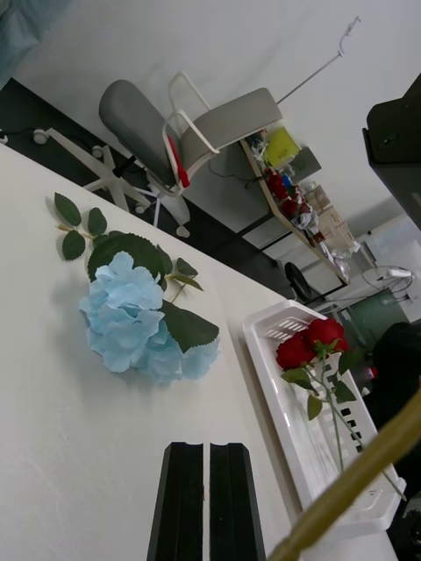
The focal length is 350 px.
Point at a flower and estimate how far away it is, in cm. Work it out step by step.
Pixel: (296, 351)
Endpoints: (278, 363), (307, 344)
Apparent span = sqrt((307 - 278)^2 + (363 - 344)^2) = 35 px
Real span: about 7.3 cm
Depth = focal length * real span / apparent span = 350 * 7.3 / 35 = 73.0 cm
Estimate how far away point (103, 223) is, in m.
0.48
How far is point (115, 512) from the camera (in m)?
0.30
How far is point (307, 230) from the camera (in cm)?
232.3
